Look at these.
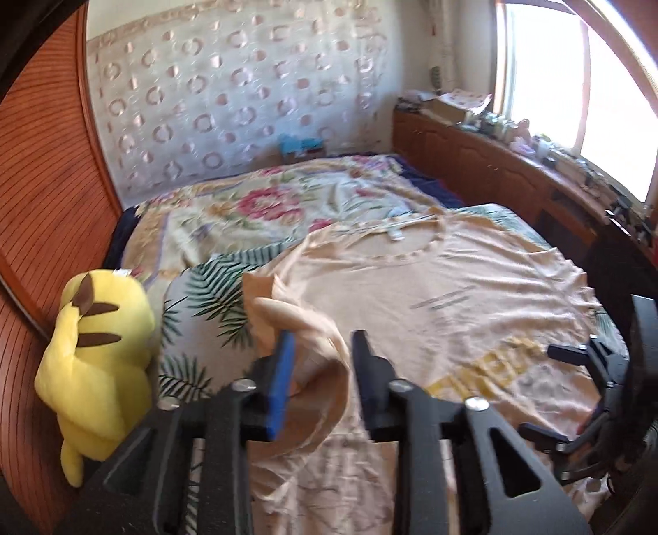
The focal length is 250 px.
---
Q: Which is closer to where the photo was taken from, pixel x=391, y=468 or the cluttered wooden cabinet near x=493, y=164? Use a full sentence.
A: When pixel x=391, y=468 and the cluttered wooden cabinet near x=493, y=164 are compared by distance to the camera, the closer is pixel x=391, y=468.
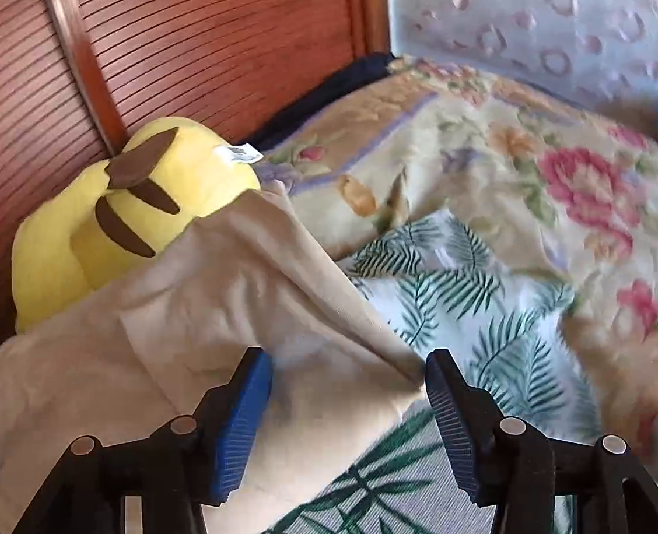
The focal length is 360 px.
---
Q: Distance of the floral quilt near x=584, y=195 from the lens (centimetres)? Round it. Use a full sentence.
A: The floral quilt near x=584, y=195 sits 54 cm from the camera.
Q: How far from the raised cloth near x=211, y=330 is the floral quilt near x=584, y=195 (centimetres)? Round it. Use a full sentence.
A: The distance from the floral quilt near x=584, y=195 to the raised cloth near x=211, y=330 is 68 cm.
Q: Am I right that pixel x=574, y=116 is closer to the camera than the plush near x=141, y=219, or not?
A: No
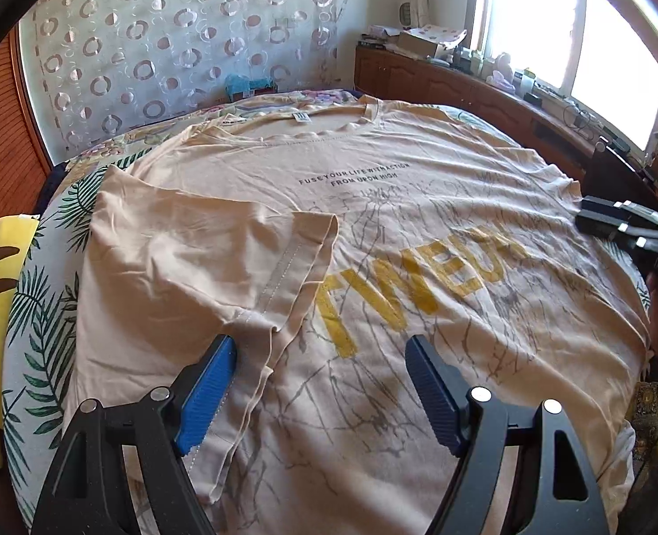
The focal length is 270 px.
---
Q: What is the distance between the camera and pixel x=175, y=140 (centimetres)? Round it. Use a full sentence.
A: Relative to the camera, pixel x=175, y=140 sits at a depth of 24 cm.
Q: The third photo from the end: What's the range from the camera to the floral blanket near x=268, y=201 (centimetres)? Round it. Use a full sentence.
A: The estimated depth of the floral blanket near x=268, y=201 from the camera is 99 cm.
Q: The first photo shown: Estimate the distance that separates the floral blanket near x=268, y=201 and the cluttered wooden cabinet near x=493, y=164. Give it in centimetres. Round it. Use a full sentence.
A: The straight-line distance between the floral blanket near x=268, y=201 and the cluttered wooden cabinet near x=493, y=164 is 132 cm.
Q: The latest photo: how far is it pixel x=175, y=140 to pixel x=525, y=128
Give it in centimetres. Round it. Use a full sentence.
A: The straight-line distance between pixel x=175, y=140 and pixel x=525, y=128 is 140 cm.
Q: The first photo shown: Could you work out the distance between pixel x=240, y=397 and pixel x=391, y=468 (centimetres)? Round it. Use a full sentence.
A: In the real scene, pixel x=240, y=397 and pixel x=391, y=468 are separated by 17 cm, point to point.
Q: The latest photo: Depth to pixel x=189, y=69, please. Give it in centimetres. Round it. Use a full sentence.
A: The distance from the camera to pixel x=189, y=69 is 125 cm.
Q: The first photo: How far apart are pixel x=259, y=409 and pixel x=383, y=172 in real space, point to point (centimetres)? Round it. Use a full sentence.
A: The 3D distance between pixel x=259, y=409 and pixel x=383, y=172 comes to 132 cm.
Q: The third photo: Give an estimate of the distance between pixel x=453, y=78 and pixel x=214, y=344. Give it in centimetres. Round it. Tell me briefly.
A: Straight-line distance, pixel x=453, y=78 to pixel x=214, y=344: 167 cm.
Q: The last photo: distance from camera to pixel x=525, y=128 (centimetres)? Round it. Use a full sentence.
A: The camera is separated from pixel x=525, y=128 by 93 cm.
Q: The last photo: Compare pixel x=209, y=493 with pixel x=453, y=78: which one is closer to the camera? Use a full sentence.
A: Looking at pixel x=209, y=493 and pixel x=453, y=78, what sits nearer the lens is pixel x=209, y=493.
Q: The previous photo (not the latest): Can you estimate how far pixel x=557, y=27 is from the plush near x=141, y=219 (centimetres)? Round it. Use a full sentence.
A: The distance separating the plush near x=141, y=219 and pixel x=557, y=27 is roughly 165 cm.
